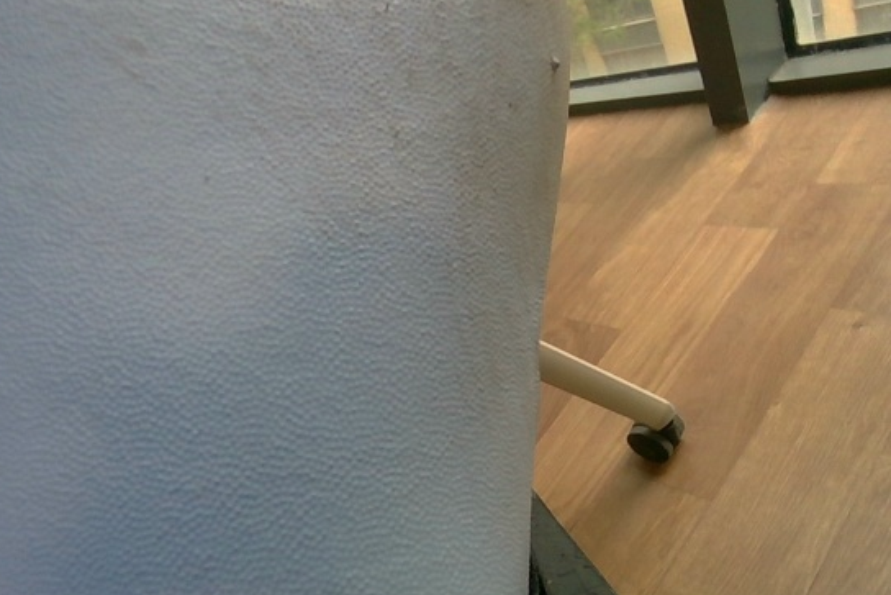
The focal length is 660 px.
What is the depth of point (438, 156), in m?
0.06
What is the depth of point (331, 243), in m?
0.06
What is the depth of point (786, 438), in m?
0.67
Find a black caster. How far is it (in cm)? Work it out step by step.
Pixel: (655, 445)
Opposite edges: (630, 447), (680, 437)
Size in the image = sqrt((680 - 630)**2 + (447 - 437)**2) = 51 px
Physical size ~ 5.3 cm
Distance from the camera = focal length * physical size / size in the image = 660 * 5.3 / 51 = 68.6 cm
